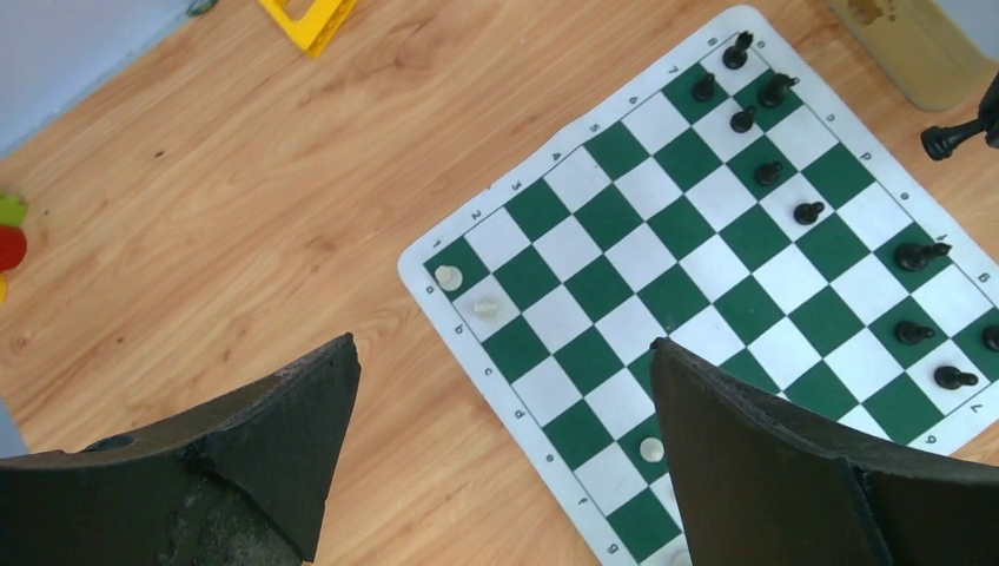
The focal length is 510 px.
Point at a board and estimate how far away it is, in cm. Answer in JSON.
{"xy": [626, 244], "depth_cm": 37.0}
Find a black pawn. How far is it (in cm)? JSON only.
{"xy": [733, 59], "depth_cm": 37.2}
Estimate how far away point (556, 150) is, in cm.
38.4
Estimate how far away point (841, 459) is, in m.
0.067
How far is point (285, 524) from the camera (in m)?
0.100
